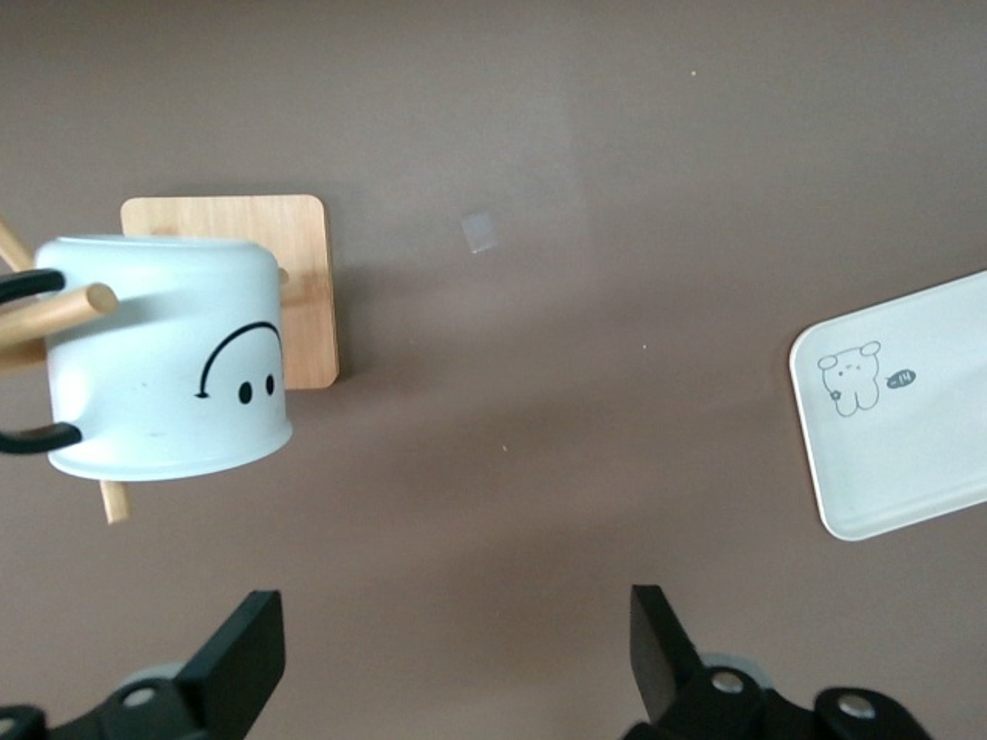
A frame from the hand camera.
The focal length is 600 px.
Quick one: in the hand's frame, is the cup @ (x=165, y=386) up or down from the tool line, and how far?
56mm up.
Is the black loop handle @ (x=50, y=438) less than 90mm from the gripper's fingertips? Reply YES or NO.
NO.
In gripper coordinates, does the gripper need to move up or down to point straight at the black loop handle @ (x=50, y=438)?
Up.
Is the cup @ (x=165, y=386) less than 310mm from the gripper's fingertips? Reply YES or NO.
YES.
